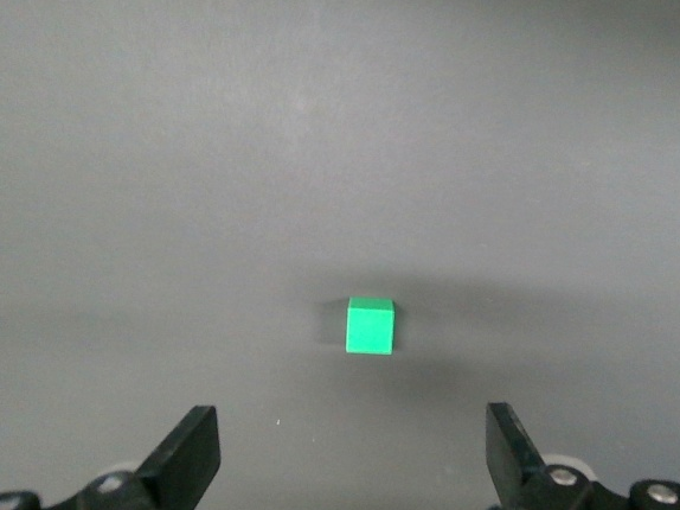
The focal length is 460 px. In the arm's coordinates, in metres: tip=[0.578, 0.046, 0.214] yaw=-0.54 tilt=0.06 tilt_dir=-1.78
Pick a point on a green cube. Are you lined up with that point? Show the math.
Green cube: at (370, 314)
Going straight down, the gripper lands at: (364, 308)
Offset right in the image ≈ 0.004 m
Offset up in the image ≈ -0.005 m
Image right, in the arm's axes = (cos(yaw), sin(yaw)) = (cos(-0.54), sin(-0.54)) = (0.858, -0.514)
Image up, in the arm's axes = (-sin(yaw), cos(yaw)) = (0.514, 0.858)
Move = offset right · image right + offset up · image up = 0.004 · (0.858, -0.514) + (-0.005) · (0.514, 0.858) = (0.001, -0.006) m
Goal = tip + move = (0.578, 0.046) + (0.001, -0.006) = (0.579, 0.040) m
Length of the move = √(0.001² + (-0.006)²) = 0.006 m
Lined up (within 0.02 m)? 0.006 < 0.02, so yes
